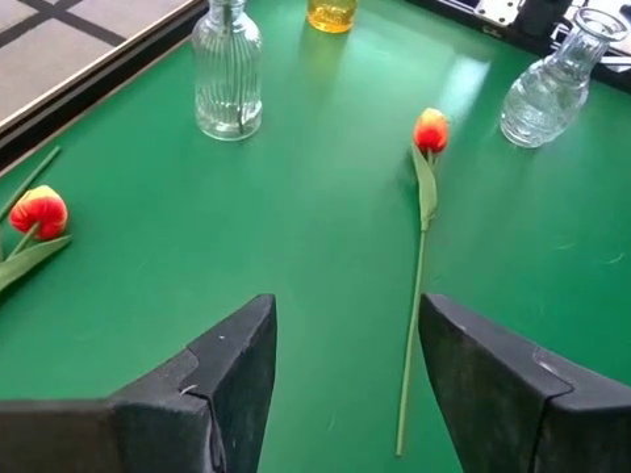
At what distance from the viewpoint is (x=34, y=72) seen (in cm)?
155.9

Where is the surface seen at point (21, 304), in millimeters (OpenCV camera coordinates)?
(-209, 48, 297)

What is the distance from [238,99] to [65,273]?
0.204 metres

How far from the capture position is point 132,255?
332 mm

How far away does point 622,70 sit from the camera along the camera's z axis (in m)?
0.569

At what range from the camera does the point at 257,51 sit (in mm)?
368

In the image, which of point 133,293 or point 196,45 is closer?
point 133,293

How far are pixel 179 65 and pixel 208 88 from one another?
0.120m

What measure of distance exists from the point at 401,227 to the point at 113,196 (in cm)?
25.3

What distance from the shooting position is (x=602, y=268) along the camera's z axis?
1.323 ft

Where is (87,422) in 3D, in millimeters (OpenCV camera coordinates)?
(-19, 15, 34)

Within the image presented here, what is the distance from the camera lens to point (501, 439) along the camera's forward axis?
0.069m

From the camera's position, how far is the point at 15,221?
305mm

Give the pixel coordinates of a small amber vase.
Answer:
(331, 11)

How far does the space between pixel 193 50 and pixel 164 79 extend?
0.354 feet

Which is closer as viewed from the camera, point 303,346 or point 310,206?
point 303,346

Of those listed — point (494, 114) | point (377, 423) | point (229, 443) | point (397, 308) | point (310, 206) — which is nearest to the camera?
point (229, 443)

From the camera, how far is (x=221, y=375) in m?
0.064
